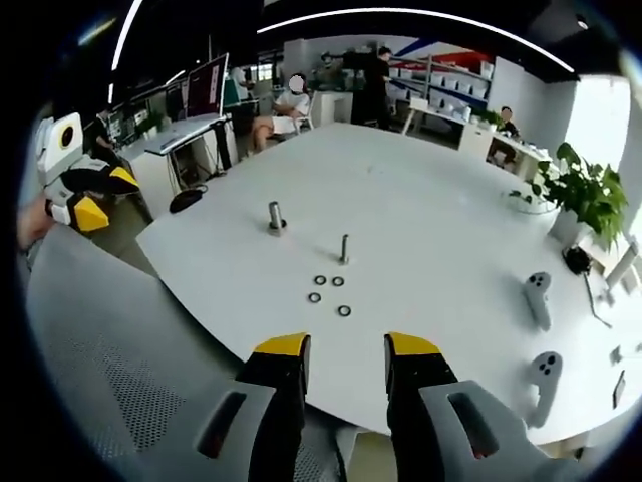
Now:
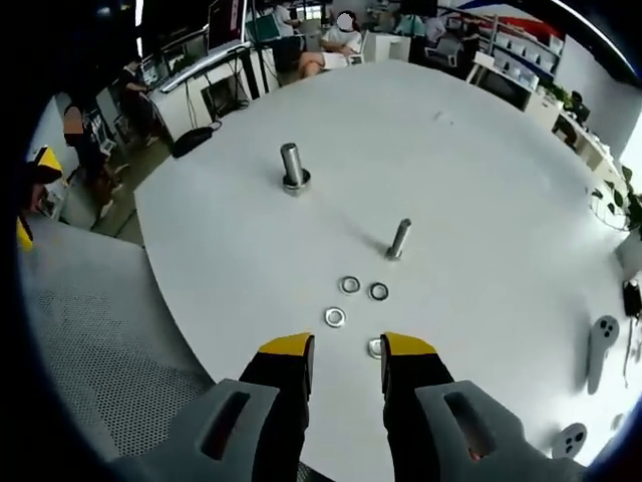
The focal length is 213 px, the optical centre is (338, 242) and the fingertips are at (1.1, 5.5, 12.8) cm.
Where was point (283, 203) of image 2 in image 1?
[268, 242]
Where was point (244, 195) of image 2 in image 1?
[241, 237]
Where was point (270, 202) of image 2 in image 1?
[258, 242]
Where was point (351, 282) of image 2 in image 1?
[321, 278]
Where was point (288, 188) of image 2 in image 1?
[272, 231]
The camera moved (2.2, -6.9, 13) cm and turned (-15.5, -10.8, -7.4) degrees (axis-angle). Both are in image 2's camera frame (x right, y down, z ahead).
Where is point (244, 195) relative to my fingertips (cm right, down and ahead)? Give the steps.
In image 1: (241, 237)
Lens distortion: small
Corrected for the turn = (241, 237) rotated by (15.5, 10.8, 7.4) degrees = (288, 170)
Shift in x = 288 - 244 = 44 px
Pixels from centre = 288 - 338 = -50 px
Depth = (focal length * move right - pixels from centre * move ahead) / shift = (213 * 2.2 - (-50) * 13) / 44 = (468.6 - (-650)) / 44 = 1118.6 / 44 = 25.4 cm
Right of the camera: about -12.4 cm
Down from the camera: about -6.1 cm
Offset = (right, down, depth) - fingertips = (-12.4, -6.1, 25.4) - (1.1, 5.5, 12.8) = (-13.5, -11.6, 12.6) cm
Is that point where the fingertips would close? no
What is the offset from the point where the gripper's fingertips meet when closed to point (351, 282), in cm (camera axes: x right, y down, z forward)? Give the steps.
In image 1: (321, 278)
Lens distortion: small
Corrected for the turn = (321, 278) rotated by (15.5, 10.8, 7.4) degrees = (361, 220)
Shift in y = 220 - 282 = -62 px
Pixels from centre = 220 - 242 = -22 px
Depth = (focal length * move down - pixels from centre * move ahead) / shift = (213 * (-6.9) - (-22) * 13) / (-62) = (-1469.7 - (-286)) / (-62) = -1183.7 / (-62) = 19.1 cm
Right of the camera = (x - centre x) * depth / focal length = (351 - 338) * 19.1 / 213 = 1.2 cm
Down from the camera = (y - centre y) * depth / focal length = (282 - 242) * 19.1 / 213 = 3.6 cm
Offset = (right, down, depth) - fingertips = (1.2, 3.6, 19.1) - (1.1, 5.5, 12.8) = (0.1, -1.9, 6.3) cm
Is that point where the fingertips would close? no
